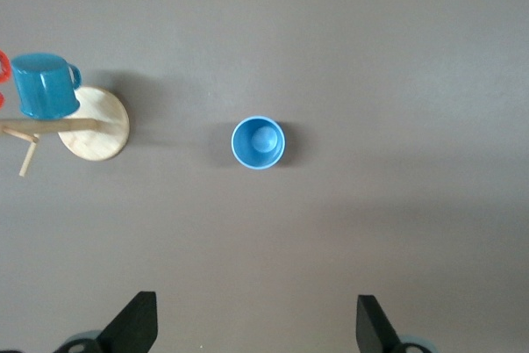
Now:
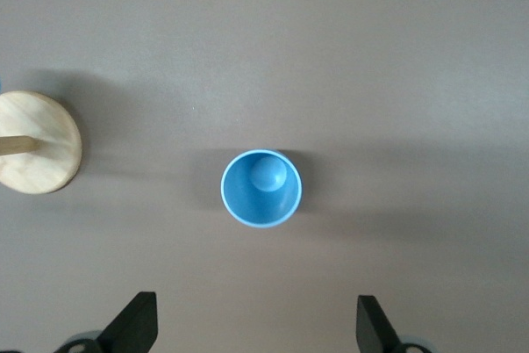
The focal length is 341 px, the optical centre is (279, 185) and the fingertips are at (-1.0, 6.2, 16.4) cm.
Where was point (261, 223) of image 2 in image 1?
[258, 166]
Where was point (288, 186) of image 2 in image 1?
[278, 146]
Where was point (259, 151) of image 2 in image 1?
[257, 117]
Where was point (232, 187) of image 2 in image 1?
[238, 144]
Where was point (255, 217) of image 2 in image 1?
[254, 162]
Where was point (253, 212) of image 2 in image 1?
[253, 159]
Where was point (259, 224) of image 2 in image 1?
[256, 167]
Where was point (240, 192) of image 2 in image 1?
[244, 149]
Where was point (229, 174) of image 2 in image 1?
[236, 134]
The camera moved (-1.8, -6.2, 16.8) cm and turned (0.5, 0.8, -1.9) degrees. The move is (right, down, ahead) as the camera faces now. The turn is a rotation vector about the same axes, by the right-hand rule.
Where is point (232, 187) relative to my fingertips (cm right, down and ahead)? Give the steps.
In image 1: (238, 144)
Lens distortion: small
Corrected for the turn = (238, 144) rotated by (-0.5, -0.8, 1.9) degrees = (235, 146)
Parallax in y = 146 - 187 = -41 px
Pixels from centre = 146 - 185 = -39 px
Depth = (focal length * move down - pixels from centre * move ahead) / parallax = (341 * (-6.2) - (-39) * 16.8) / (-41) = (-2114.2 - (-655.2)) / (-41) = -1459 / (-41) = 35.6 cm
Right of the camera = (x - centre x) * depth / focal length = (232 - 279) * 35.6 / 341 = -4.9 cm
Down from the camera = (y - centre y) * depth / focal length = (187 - 185) * 35.6 / 341 = 0.2 cm
Offset = (right, down, depth) - fingertips = (-4.9, 0.2, 35.6) - (-1.0, 6.2, 16.4) = (-3.9, -6.0, 19.2) cm
Between the fingers? no
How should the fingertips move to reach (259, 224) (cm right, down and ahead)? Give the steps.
In image 1: (256, 167)
Lens distortion: small
Corrected for the turn = (256, 167) rotated by (-0.5, -0.8, 1.9) degrees = (252, 169)
Parallax in y = 169 - 224 = -55 px
Pixels from centre = 169 - 185 = -16 px
Depth = (focal length * move down - pixels from centre * move ahead) / parallax = (341 * (-6.2) - (-16) * 16.8) / (-55) = (-2114.2 - (-268.8)) / (-55) = -1845.4 / (-55) = 33.6 cm
Right of the camera = (x - centre x) * depth / focal length = (259 - 279) * 33.6 / 341 = -2.0 cm
Down from the camera = (y - centre y) * depth / focal length = (224 - 185) * 33.6 / 341 = 3.8 cm
Offset = (right, down, depth) - fingertips = (-2.0, 3.8, 33.6) - (-1.0, 6.2, 16.4) = (-1.0, -2.4, 17.2) cm
Between the fingers? no
